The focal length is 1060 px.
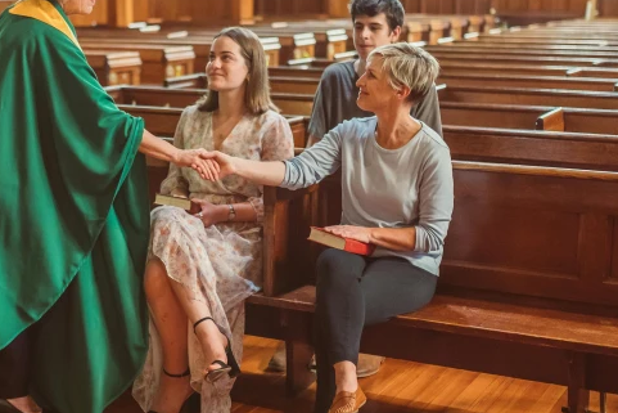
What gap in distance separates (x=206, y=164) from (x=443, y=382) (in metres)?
1.18

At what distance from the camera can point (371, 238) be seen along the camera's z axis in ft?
10.1

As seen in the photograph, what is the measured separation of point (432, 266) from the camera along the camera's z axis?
10.3ft

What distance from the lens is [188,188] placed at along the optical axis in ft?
11.3

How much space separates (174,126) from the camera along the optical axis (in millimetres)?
4208

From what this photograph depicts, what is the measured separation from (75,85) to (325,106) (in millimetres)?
1039

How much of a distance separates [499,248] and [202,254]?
92cm

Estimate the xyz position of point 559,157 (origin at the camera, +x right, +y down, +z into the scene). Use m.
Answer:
(0.90, -0.18, 3.80)

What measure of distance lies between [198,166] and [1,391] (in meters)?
0.91

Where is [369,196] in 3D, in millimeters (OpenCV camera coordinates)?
(180, -31, 3150)

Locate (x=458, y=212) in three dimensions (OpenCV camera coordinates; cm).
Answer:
(47, 2, 334)

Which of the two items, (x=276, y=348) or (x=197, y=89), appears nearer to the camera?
(x=276, y=348)

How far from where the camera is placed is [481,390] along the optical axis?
3.57 metres

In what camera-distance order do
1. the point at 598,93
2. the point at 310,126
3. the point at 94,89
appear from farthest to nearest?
the point at 598,93 > the point at 310,126 > the point at 94,89

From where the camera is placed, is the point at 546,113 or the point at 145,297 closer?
the point at 145,297

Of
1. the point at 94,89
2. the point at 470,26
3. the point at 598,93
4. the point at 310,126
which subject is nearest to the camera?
the point at 94,89

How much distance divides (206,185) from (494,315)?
99cm

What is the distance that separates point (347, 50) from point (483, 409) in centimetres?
709

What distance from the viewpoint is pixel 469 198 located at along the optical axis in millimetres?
3309

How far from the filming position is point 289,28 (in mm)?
11438

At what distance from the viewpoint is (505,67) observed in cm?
653

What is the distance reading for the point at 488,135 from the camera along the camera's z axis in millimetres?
3820
